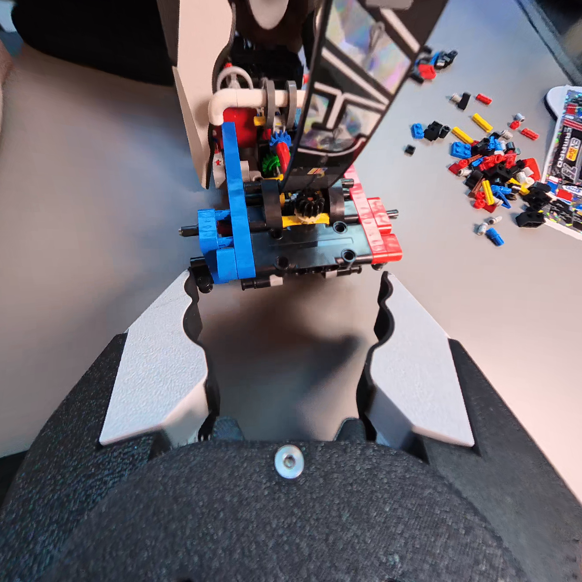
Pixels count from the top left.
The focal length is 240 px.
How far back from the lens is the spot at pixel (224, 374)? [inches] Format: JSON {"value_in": 5.8}
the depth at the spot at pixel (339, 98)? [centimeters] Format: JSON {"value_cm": 7.6}
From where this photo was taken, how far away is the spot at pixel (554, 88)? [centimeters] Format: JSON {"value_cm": 27.0}
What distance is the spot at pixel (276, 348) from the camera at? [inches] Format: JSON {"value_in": 6.1}
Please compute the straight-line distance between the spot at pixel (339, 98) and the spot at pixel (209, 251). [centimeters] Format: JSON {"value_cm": 7.9}
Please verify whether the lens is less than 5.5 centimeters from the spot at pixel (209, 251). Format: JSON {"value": false}
